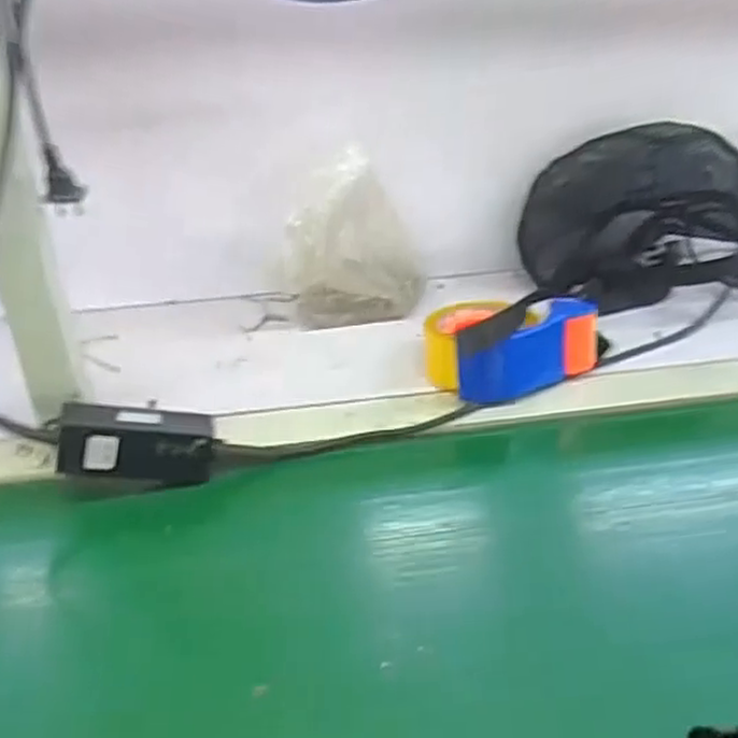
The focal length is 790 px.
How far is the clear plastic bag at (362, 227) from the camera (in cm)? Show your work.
Edges: (352, 146), (352, 324)
Actual size ≈ 18.5 cm
Size in pixels = 324 - 146 = 178 px
Depth = focal length * actual size / size in pixels = 790 * 18.5 / 178 = 82.1 cm
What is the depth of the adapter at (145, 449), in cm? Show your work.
Edges: (57, 438), (215, 453)
Actual size ≈ 12.3 cm
Size in pixels = sqrt((215 - 57)^2 + (453 - 438)^2) = 159 px
Depth = focal length * actual size / size in pixels = 790 * 12.3 / 159 = 61.1 cm
